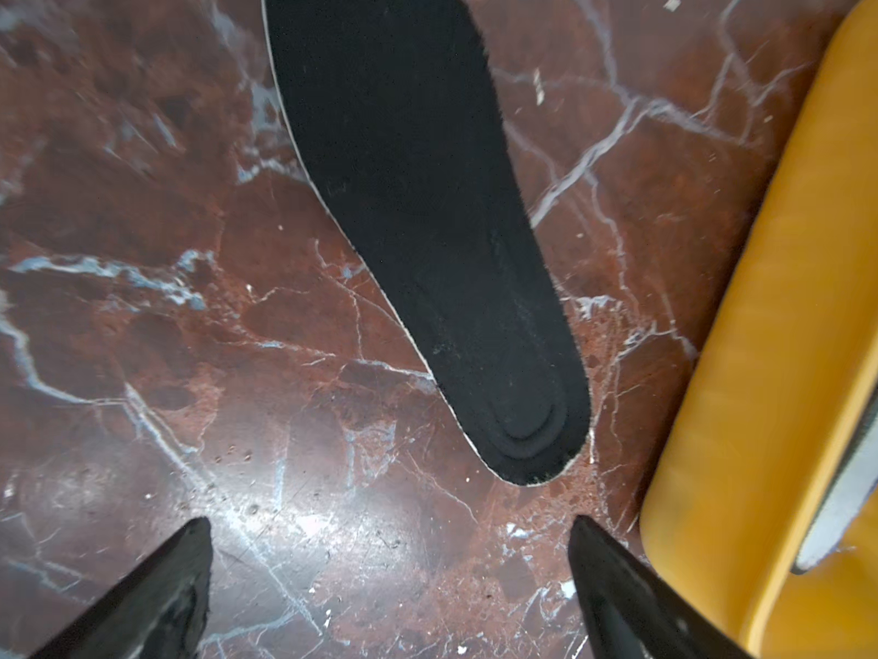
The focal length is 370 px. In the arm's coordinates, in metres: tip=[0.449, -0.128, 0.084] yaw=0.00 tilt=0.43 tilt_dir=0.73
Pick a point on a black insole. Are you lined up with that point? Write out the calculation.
Black insole: at (438, 228)
Spot straight below the gripper: (341, 423)
Gap right in the picture: about 0.039 m
Gap up in the picture: about 0.076 m
Picture right, in the arm's axes = (cos(yaw), sin(yaw)) = (cos(0.00), sin(0.00)) = (1.000, 0.000)
Picture up, in the arm's axes = (-sin(yaw), cos(yaw)) = (0.000, 1.000)
Move = gap right * picture right + gap up * picture up = 0.039 * (1.000, 0.000) + 0.076 * (0.000, 1.000) = (0.039, 0.076) m
New position = tip + move = (0.449, -0.128) + (0.039, 0.076) = (0.488, -0.052) m
Length of the move = sqrt(0.039^2 + 0.076^2) = 0.085 m
Lined up (within 0.02 m)? 0.085 >= 0.02, so no
